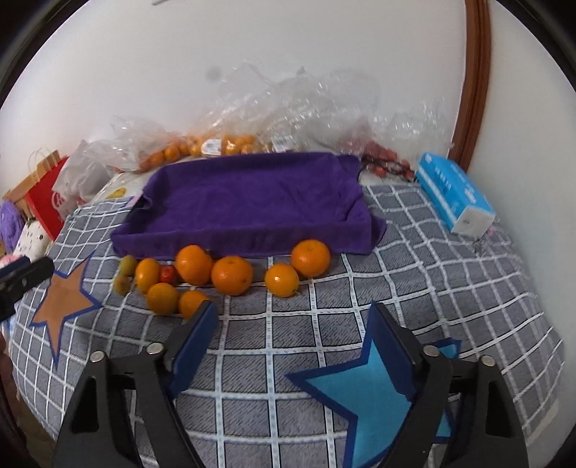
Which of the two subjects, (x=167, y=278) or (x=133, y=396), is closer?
(x=133, y=396)

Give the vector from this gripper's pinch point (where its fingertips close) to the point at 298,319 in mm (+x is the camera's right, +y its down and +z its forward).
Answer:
(4, 31, 67)

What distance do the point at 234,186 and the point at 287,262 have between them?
18.2cm

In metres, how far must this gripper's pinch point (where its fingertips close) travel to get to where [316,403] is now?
0.089

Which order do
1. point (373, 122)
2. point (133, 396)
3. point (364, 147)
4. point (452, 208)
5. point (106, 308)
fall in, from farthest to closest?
1. point (373, 122)
2. point (364, 147)
3. point (452, 208)
4. point (106, 308)
5. point (133, 396)

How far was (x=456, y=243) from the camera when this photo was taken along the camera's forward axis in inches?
10.06

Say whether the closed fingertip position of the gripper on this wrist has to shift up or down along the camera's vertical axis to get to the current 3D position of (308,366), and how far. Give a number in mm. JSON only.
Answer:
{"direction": "down", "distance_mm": 63}

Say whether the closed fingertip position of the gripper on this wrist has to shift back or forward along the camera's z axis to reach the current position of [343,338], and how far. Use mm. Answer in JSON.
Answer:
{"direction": "forward", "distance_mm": 52}

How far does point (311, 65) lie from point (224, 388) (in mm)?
586

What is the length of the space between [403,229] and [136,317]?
35.1cm

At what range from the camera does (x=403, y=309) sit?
0.196 metres

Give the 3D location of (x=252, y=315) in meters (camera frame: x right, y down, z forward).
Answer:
(-0.037, 0.066, 0.201)

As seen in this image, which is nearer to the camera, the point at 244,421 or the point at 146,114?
the point at 244,421

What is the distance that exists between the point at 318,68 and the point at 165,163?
0.428 metres

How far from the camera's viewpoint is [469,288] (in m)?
0.204

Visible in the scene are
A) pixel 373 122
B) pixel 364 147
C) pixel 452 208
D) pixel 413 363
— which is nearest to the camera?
pixel 413 363

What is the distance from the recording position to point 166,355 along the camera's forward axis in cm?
6.5

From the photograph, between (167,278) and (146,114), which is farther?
(146,114)

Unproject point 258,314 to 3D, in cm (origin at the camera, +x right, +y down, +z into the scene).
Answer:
(-3.2, 6.5, 20.2)

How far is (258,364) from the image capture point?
0.163 meters

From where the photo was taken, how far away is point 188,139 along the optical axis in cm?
46.6

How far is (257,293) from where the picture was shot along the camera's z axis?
0.716 feet

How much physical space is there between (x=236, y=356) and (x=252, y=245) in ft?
0.390

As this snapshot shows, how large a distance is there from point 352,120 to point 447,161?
19.2 cm

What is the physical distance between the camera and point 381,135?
0.422 m

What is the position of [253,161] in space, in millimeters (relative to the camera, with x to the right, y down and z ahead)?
(-71, -150, 375)

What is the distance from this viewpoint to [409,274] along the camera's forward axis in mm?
221
